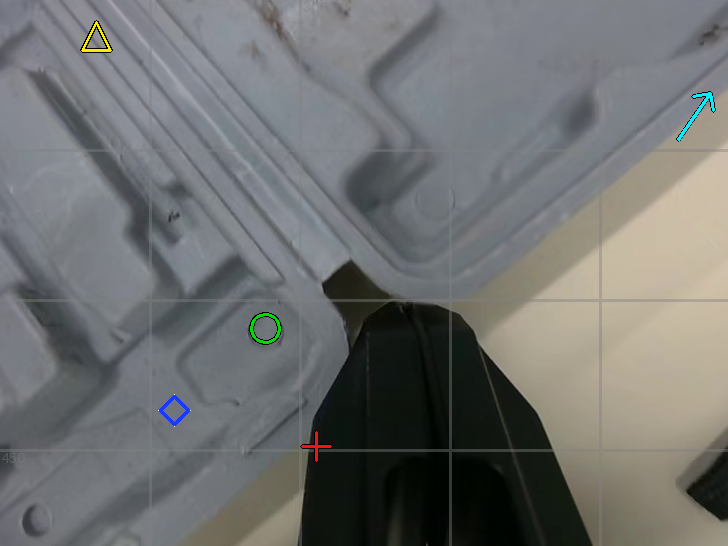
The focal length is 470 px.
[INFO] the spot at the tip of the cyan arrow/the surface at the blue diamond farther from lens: surface at the blue diamond
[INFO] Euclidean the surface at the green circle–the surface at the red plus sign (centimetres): 4.4
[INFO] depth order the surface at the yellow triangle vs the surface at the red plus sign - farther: surface at the yellow triangle
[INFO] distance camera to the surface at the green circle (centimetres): 10.4
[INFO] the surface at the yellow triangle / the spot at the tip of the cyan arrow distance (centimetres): 11.8
